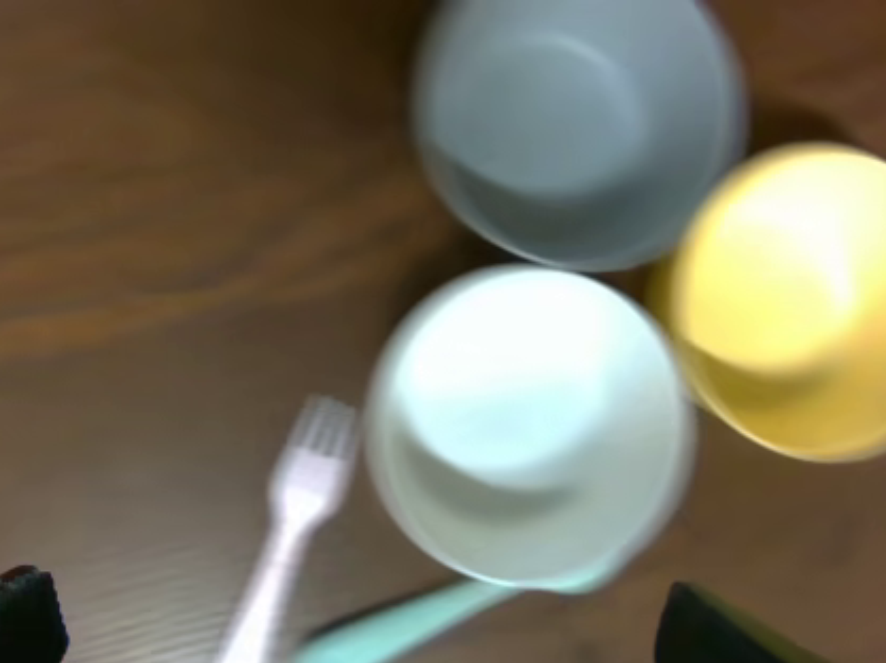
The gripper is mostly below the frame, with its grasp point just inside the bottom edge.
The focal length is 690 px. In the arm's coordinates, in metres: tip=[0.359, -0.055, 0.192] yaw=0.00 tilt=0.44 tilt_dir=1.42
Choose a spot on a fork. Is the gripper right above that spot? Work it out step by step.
Fork: pixel (309, 479)
Going straight down, the gripper lands at: (316, 466)
Error right in the picture: about -0.003 m
Error up in the picture: about -0.005 m
Picture right, in the arm's axes = (cos(yaw), sin(yaw)) = (cos(0.00), sin(0.00)) = (1.000, 0.000)
Picture up, in the arm's axes = (-sin(yaw), cos(yaw)) = (0.000, 1.000)
Move = error right * picture right + error up * picture up = -0.003 * (1.000, 0.000) + (-0.005) * (0.000, 1.000) = (-0.003, -0.005) m
Target = tip + move = (0.359, -0.055) + (-0.003, -0.005) = (0.356, -0.060) m
Distance to move = sqrt((-0.003)^2 + (-0.005)^2) = 0.006 m
Lined up (within 0.02 m)? 0.006 < 0.02, so yes
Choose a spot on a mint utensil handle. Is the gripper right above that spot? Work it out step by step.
Mint utensil handle: pixel (347, 651)
Going straight down, the gripper lands at: (316, 466)
Error right in the picture: about 0.015 m
Error up in the picture: about -0.081 m
Picture right, in the arm's axes = (cos(yaw), sin(yaw)) = (cos(0.00), sin(0.00)) = (1.000, 0.000)
Picture up, in the arm's axes = (-sin(yaw), cos(yaw)) = (0.000, 1.000)
Move = error right * picture right + error up * picture up = 0.015 * (1.000, 0.000) + (-0.081) * (0.000, 1.000) = (0.015, -0.081) m
Target = tip + move = (0.359, -0.055) + (0.015, -0.081) = (0.374, -0.136) m
Distance to move = sqrt(0.015^2 + (-0.081)^2) = 0.082 m
Lined up (within 0.02 m)? 0.082 >= 0.02, so no
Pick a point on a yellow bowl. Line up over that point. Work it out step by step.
Yellow bowl: pixel (814, 300)
Going straight down, the gripper lands at: (316, 466)
Error right in the picture: about 0.225 m
Error up in the picture: about 0.075 m
Picture right, in the arm's axes = (cos(yaw), sin(yaw)) = (cos(0.00), sin(0.00)) = (1.000, 0.000)
Picture up, in the arm's axes = (-sin(yaw), cos(yaw)) = (0.000, 1.000)
Move = error right * picture right + error up * picture up = 0.225 * (1.000, 0.000) + 0.075 * (0.000, 1.000) = (0.225, 0.075) m
Target = tip + move = (0.359, -0.055) + (0.225, 0.075) = (0.584, 0.020) m
Distance to move = sqrt(0.225^2 + 0.075^2) = 0.237 m
Already lined up (within 0.02 m)? 0.237 >= 0.02, so no
